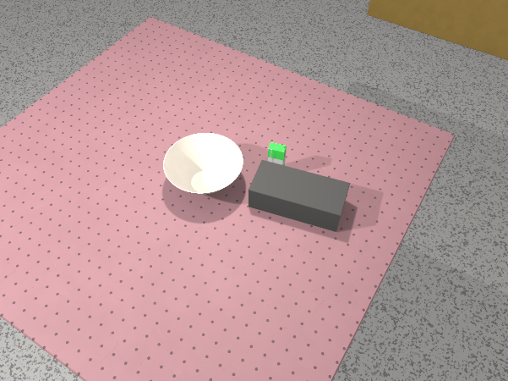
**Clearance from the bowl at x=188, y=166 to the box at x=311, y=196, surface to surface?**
1.0 inches

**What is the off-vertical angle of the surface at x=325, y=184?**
90°

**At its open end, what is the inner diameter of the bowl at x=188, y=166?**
5.6 inches

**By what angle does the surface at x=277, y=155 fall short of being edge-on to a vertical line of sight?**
1°

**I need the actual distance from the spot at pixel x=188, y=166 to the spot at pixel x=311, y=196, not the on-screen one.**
9.7 inches

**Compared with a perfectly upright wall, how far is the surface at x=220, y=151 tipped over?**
36°

